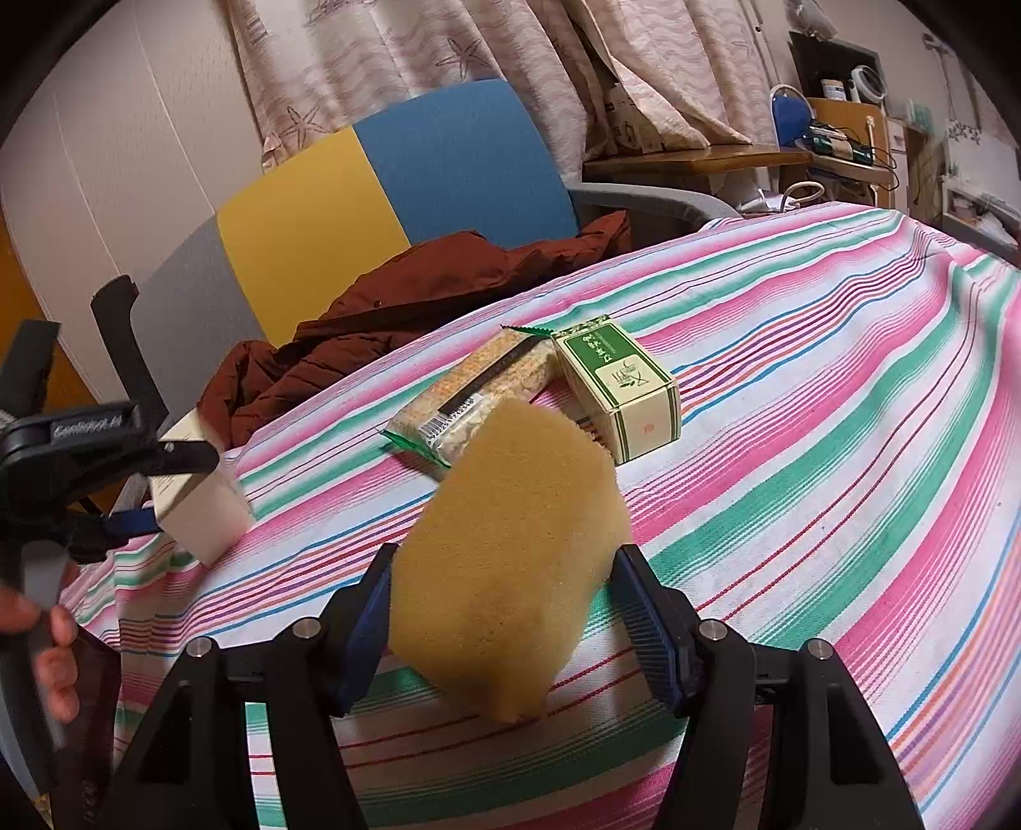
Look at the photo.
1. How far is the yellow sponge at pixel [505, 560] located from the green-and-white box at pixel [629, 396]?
7.8 cm
